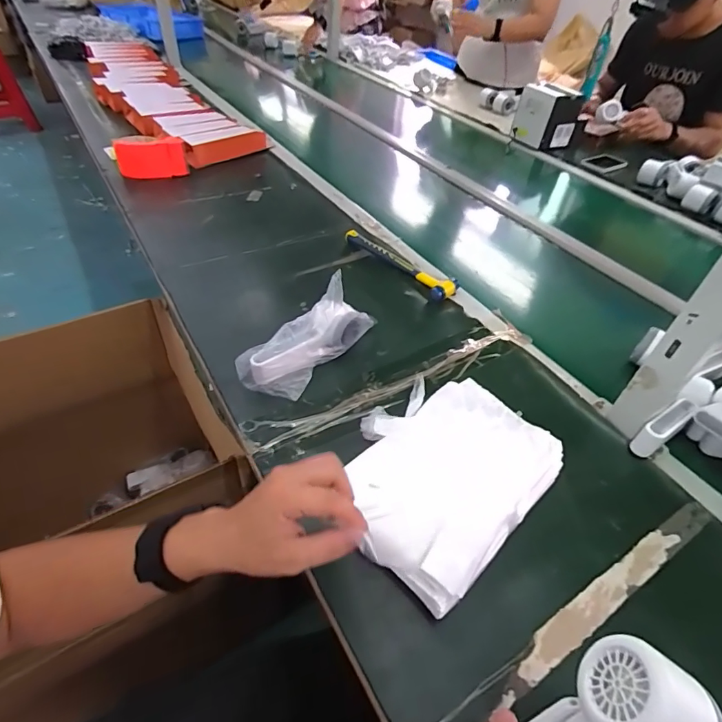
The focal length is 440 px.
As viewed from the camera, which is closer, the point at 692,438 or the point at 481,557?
the point at 481,557

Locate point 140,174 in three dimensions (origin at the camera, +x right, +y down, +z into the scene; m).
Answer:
(-0.489, -0.414, 0.982)

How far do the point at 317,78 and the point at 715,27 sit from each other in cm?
153.1

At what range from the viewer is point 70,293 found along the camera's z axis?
1931 mm

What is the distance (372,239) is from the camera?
0.855 meters

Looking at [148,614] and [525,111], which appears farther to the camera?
[525,111]

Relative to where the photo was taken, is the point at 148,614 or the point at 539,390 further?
the point at 148,614

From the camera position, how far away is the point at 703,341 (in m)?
0.450

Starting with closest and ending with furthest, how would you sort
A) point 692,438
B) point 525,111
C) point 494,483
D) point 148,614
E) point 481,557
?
point 481,557, point 494,483, point 692,438, point 148,614, point 525,111

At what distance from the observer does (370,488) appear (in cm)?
41.6

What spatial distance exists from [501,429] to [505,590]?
0.162 meters

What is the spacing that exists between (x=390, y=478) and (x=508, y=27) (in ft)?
5.958

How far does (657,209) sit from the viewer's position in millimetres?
1097

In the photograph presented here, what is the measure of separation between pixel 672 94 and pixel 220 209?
1.497 m

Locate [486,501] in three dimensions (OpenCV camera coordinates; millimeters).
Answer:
(125, 140, 440)

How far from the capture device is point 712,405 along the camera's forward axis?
0.531 meters

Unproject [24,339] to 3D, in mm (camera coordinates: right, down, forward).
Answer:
(-575, -37, 755)

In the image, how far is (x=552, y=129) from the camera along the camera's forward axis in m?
1.271

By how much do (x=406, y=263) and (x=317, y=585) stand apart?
21.44 inches

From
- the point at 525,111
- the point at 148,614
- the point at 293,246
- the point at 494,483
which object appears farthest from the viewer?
the point at 525,111

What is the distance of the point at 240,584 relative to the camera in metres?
0.693

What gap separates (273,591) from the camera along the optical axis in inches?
26.99

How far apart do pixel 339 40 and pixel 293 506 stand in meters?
2.161
